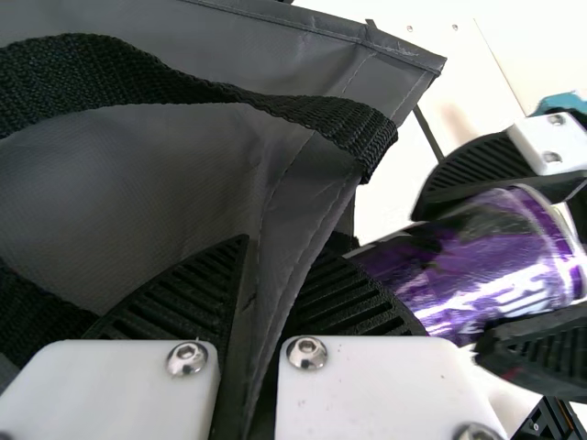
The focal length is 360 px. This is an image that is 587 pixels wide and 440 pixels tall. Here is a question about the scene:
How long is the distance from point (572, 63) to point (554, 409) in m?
0.556

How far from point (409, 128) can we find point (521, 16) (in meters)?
0.372

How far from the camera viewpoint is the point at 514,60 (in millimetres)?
679

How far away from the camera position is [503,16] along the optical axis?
0.672 meters

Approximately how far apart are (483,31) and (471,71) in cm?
13.1

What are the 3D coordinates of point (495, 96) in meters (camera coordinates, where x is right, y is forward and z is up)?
(0.376, 0.659, 0.219)

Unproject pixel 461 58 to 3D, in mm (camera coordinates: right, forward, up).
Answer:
(306, 645, 284)

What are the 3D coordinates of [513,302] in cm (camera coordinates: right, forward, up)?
(7.7, 12.4, -3.1)

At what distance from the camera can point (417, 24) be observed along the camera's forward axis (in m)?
0.610

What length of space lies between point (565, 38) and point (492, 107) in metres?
0.158

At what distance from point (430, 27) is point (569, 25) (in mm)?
226

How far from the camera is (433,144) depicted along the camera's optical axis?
1.748ft

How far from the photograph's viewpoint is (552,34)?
0.622 m

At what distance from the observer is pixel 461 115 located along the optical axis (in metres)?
0.590

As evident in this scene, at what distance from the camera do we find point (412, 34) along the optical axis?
1.949ft

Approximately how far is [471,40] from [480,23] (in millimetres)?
64

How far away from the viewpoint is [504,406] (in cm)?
44.4

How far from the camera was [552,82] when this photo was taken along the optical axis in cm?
64.1
